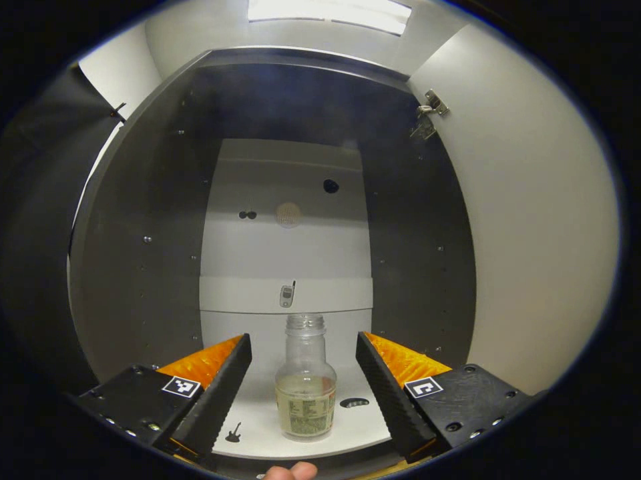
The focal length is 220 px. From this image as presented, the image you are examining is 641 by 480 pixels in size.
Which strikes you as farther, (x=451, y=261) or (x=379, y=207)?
(x=379, y=207)

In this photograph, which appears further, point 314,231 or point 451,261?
point 314,231

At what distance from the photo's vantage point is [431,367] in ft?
0.275

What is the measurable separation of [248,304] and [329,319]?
0.526 ft

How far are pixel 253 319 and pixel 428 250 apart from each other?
32.6 cm

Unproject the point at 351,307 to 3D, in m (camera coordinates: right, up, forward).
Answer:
(0.064, -0.153, 0.408)

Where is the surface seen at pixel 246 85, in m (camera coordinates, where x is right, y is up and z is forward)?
(-0.118, 0.292, 0.247)

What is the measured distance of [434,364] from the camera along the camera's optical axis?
0.087m

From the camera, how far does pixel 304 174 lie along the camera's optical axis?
45.2 cm

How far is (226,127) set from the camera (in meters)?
0.376

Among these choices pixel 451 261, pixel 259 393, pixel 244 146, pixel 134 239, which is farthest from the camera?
pixel 244 146

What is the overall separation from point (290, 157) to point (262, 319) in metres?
0.396

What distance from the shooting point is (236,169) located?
0.415 m

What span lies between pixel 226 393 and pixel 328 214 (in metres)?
0.405

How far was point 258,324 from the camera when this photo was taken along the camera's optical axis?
0.361m

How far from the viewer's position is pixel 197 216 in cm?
33.7

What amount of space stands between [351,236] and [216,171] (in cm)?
33.6

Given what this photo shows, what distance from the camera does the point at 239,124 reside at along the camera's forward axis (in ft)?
1.218

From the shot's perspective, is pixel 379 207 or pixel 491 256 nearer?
pixel 491 256

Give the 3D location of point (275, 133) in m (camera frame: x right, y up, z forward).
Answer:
(-0.099, 0.278, 0.423)

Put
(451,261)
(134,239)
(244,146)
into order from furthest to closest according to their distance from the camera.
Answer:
(244,146) → (451,261) → (134,239)

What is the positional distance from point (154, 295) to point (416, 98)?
48.3 centimetres

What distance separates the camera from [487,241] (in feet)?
0.539
